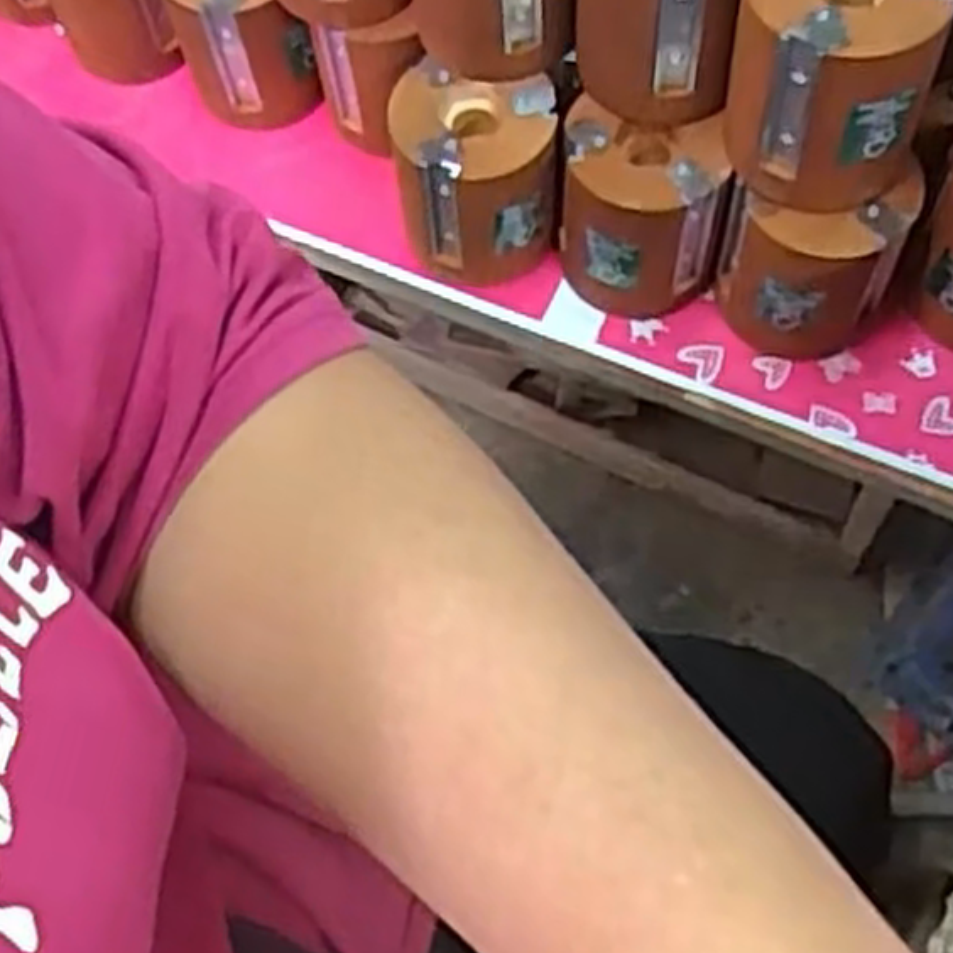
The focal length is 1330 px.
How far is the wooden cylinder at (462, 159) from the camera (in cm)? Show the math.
Endpoints: (473, 81), (473, 287)
Physical size ≈ 10.2 cm
Size in pixels = 287 − 81 = 206 px
Depth = focal length × physical size / size in pixels = 1330 × 10.2 / 206 = 65.9 cm
